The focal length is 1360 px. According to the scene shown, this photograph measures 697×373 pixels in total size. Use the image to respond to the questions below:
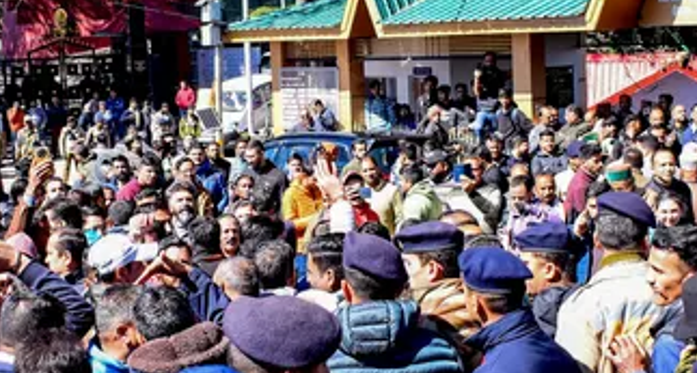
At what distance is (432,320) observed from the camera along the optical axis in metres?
5.36

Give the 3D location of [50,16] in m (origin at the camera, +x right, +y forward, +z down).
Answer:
(-10.02, 46.22, -5.74)

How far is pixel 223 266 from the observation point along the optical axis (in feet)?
23.8

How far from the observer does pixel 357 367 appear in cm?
494

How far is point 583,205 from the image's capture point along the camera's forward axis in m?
12.2

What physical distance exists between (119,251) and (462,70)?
54.9 ft

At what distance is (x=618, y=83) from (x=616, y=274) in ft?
61.3

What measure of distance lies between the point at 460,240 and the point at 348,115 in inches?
794

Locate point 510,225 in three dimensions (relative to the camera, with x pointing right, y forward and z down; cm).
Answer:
(144, 1205, 35)

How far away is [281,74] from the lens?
28.0m

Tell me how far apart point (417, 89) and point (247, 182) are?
42.1 feet

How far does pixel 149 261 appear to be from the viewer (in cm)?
863

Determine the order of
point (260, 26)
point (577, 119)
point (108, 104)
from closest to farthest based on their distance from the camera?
point (577, 119) < point (260, 26) < point (108, 104)

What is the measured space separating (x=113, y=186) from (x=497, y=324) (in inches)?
467

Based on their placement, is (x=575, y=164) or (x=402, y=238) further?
(x=575, y=164)

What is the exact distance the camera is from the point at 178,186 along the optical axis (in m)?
11.5

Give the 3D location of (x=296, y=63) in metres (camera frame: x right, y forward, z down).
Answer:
(-1.07, 28.27, -2.55)

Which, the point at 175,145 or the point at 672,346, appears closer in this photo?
the point at 672,346

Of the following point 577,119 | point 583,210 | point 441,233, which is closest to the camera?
point 441,233

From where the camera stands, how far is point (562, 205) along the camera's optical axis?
12.5 meters

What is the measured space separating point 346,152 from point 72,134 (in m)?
15.5

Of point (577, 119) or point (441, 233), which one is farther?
point (577, 119)

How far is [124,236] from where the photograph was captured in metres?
9.11
